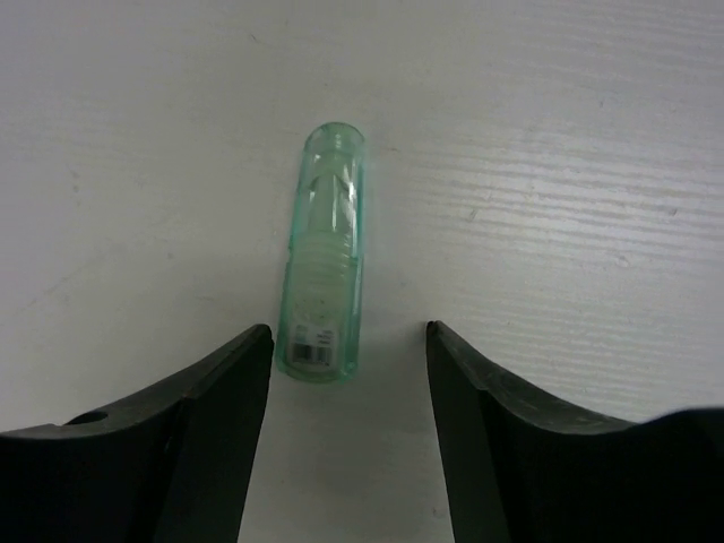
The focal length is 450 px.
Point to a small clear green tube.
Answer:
[325, 268]

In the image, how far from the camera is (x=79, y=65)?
0.166m

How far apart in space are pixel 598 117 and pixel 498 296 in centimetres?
6.9

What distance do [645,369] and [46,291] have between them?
0.218 m

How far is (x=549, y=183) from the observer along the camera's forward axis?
0.151 m

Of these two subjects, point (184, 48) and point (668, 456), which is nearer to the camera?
point (668, 456)

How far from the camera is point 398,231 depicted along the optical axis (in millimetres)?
156

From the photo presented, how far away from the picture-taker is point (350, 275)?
0.152 metres

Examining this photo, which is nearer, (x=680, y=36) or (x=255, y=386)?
(x=255, y=386)

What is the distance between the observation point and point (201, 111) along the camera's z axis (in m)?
0.162

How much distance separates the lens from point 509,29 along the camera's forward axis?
15.1cm

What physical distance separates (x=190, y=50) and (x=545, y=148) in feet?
0.431

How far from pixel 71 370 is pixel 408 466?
131 millimetres

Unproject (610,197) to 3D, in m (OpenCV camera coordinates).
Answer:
(0.083, -0.026, 0.149)

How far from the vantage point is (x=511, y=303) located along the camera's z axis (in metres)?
0.152

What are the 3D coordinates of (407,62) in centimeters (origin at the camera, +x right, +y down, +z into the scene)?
(1.5, -7.4, 15.5)

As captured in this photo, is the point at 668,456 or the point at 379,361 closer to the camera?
the point at 668,456

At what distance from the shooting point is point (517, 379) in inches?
3.70
